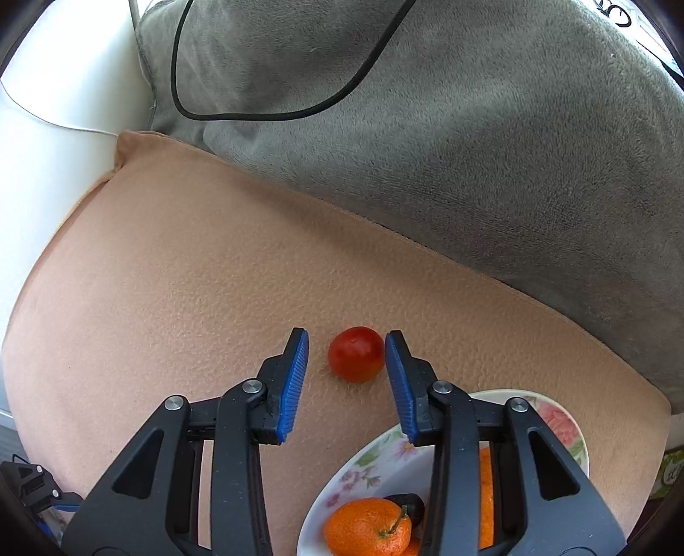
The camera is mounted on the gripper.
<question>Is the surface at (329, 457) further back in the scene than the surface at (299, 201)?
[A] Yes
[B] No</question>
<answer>[B]</answer>
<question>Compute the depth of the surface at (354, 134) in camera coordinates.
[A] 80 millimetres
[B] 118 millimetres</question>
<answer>[B]</answer>
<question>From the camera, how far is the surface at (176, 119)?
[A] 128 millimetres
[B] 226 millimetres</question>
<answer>[B]</answer>
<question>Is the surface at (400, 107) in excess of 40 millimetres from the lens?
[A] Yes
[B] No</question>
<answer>[A]</answer>
